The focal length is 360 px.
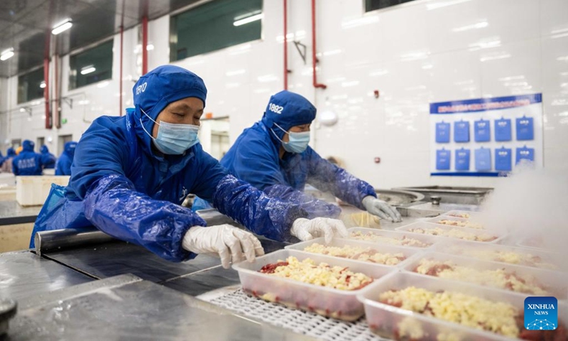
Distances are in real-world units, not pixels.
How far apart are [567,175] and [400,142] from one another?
7.61ft

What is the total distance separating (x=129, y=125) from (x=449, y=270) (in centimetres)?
133

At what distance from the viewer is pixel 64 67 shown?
9.40 m

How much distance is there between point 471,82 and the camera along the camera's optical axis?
157 inches

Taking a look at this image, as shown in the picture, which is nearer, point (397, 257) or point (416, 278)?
point (416, 278)

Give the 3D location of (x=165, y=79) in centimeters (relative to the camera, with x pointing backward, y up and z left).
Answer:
(-148, 37, 49)

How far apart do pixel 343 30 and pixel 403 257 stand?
4356 mm

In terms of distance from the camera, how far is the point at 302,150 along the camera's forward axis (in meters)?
2.50

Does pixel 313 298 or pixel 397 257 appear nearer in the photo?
pixel 313 298

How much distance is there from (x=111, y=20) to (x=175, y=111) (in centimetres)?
687

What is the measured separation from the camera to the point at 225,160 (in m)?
2.46

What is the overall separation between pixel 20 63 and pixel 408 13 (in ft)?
34.4

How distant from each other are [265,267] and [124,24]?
7.76m

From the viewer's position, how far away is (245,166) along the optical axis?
2.19 meters

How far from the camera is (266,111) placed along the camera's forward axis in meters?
2.47

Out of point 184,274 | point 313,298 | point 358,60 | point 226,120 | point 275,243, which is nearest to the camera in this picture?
point 313,298

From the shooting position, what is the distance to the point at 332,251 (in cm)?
122

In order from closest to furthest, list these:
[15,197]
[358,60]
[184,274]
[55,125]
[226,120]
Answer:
[184,274], [15,197], [358,60], [226,120], [55,125]

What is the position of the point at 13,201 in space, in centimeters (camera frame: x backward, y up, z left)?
(-370, -31, 275)

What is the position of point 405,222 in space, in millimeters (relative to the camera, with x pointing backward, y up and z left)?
(-2137, -303, -716)

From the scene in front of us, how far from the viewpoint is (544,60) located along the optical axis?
141 inches

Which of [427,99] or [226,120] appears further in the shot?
[226,120]

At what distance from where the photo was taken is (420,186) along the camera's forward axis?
405cm
